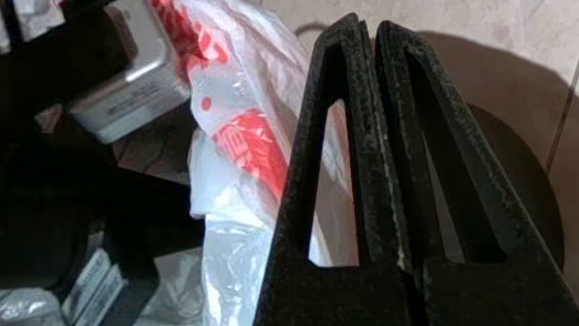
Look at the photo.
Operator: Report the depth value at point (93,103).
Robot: approx. 22.7 centimeters
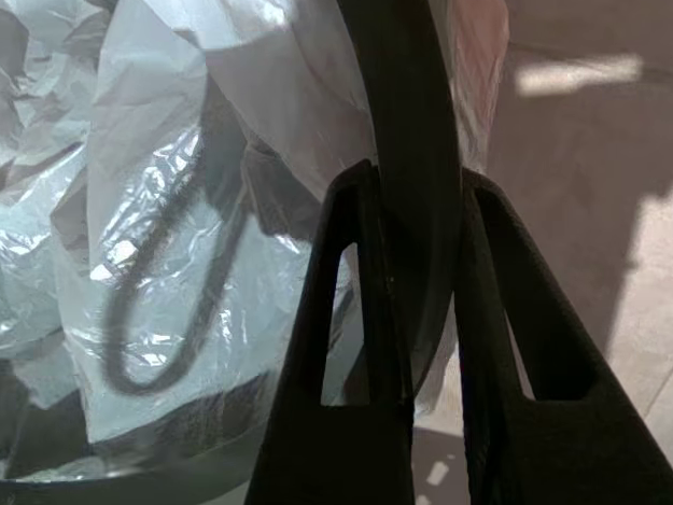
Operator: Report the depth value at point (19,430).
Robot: approx. 20.4 centimeters
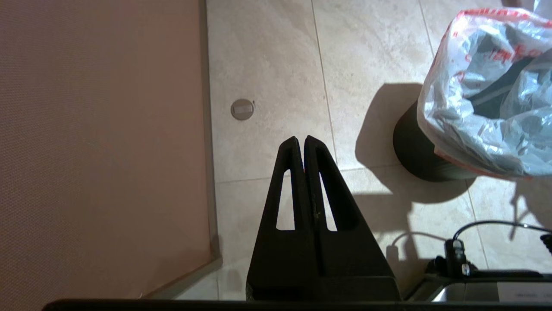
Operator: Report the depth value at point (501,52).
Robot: approx. 46.1 centimeters
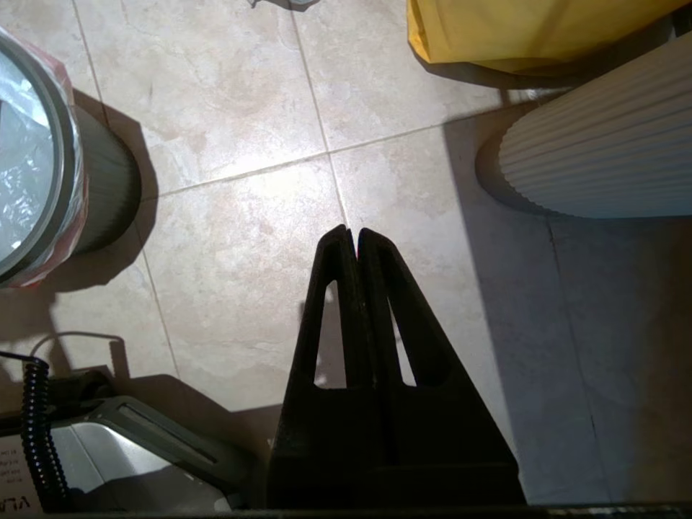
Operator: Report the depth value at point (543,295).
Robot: approx. 73.8 centimeters
